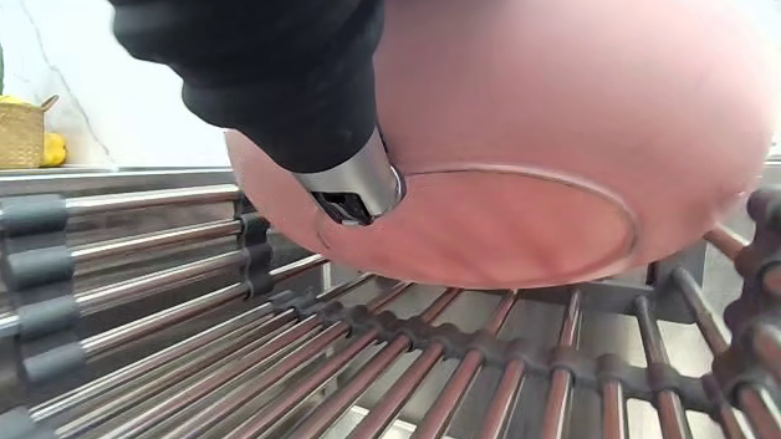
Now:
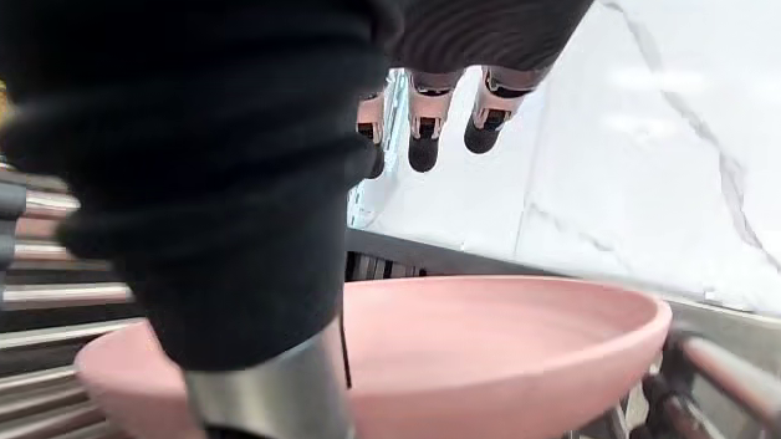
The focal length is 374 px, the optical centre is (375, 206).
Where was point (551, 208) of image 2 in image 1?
hidden
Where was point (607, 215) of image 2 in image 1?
hidden
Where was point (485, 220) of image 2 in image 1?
hidden
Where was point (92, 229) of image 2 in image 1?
on the gripper
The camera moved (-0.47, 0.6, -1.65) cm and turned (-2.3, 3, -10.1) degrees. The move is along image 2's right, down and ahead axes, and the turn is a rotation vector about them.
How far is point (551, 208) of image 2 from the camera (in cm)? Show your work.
Match in image 1: hidden, so can't triangulate
Depth by eye ≈ 37.3 cm
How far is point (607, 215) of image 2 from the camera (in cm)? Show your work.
Match in image 1: hidden, so can't triangulate
Depth by eye ≈ 35.1 cm
